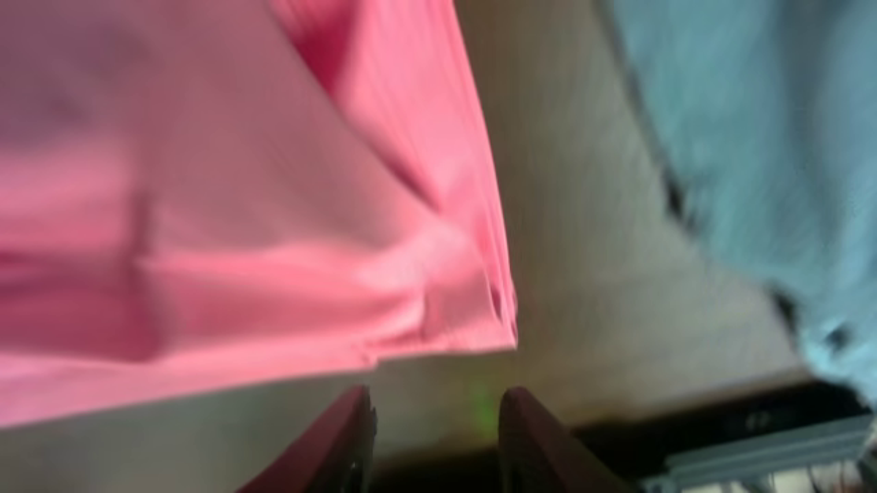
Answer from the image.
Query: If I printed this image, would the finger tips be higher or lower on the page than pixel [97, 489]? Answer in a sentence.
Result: In the image, the finger tips appear higher than pixel [97, 489].
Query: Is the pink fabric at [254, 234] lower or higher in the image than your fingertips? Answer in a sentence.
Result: In the image, the pink fabric at [254, 234] appears higher than the fingertips.
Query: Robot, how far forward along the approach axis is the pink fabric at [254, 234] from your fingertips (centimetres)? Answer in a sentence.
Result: The approach-axis offset between the TCP and the pink fabric at [254, 234] is 6.0 cm.
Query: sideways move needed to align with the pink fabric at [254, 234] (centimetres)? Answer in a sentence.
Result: Lining my fingers up with the pink fabric at [254, 234] takes a sideways move of 5.9 cm to the left.
